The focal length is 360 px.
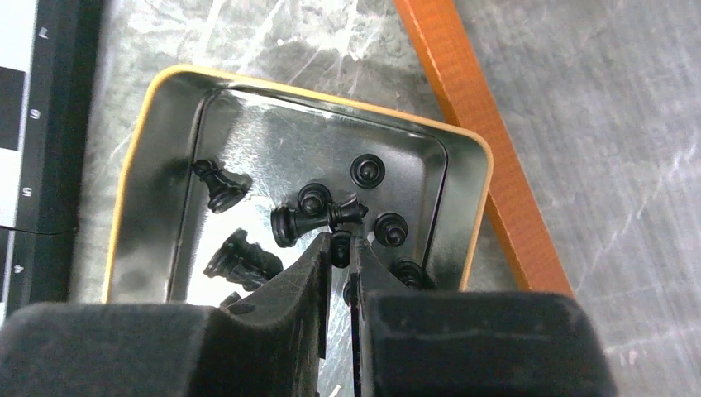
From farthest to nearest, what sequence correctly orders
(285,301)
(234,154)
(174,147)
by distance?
(234,154) > (174,147) > (285,301)

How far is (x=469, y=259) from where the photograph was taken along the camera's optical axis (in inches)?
4.93

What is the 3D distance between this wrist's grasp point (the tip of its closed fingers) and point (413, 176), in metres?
0.05

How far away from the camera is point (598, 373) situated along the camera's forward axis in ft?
0.10

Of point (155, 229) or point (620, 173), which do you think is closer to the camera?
point (155, 229)

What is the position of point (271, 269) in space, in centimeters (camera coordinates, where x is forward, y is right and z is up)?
(16.5, -3.9, -3.3)

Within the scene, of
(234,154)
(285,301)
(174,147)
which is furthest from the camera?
(234,154)

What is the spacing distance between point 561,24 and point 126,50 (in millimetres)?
198

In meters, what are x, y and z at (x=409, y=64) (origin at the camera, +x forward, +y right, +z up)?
(0.164, 0.024, 0.061)

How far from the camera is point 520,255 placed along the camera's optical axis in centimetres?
15.2

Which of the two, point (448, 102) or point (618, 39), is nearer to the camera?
point (448, 102)

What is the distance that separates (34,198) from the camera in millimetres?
146

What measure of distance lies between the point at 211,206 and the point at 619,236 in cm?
20.0

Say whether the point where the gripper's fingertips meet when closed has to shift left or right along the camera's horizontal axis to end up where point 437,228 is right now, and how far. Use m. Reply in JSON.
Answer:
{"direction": "right", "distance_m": 0.044}

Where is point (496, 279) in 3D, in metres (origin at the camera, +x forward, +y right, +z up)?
(0.181, 0.070, -0.042)

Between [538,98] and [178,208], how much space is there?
174 millimetres

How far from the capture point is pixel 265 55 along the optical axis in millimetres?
160

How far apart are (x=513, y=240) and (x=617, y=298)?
0.279 feet

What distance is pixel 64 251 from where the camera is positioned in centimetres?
15.8

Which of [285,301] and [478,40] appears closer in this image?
[285,301]

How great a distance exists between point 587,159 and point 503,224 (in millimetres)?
65

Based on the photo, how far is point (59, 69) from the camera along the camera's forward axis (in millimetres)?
141

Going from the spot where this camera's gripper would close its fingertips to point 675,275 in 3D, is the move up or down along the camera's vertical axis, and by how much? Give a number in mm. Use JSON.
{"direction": "down", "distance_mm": 23}

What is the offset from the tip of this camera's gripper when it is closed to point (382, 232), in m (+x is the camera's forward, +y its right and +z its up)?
(0.014, 0.017, 0.002)

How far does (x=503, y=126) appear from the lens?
0.489 feet

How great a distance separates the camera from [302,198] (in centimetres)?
16.5

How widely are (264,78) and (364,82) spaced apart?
46 mm
